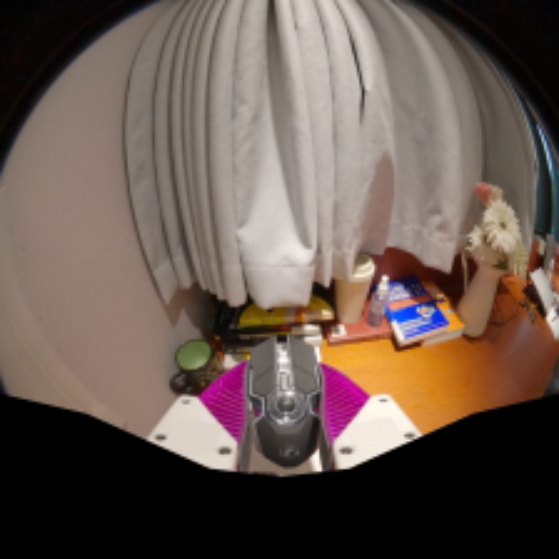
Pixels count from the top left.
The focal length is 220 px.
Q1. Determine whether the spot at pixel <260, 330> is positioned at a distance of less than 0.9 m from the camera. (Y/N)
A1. Y

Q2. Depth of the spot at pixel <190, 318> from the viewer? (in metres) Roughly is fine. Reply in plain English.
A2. In camera coordinates, the spot at pixel <190, 318> has a depth of 0.49 m.

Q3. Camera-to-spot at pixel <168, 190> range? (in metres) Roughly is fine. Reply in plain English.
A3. The spot at pixel <168, 190> has a depth from the camera of 0.32 m.

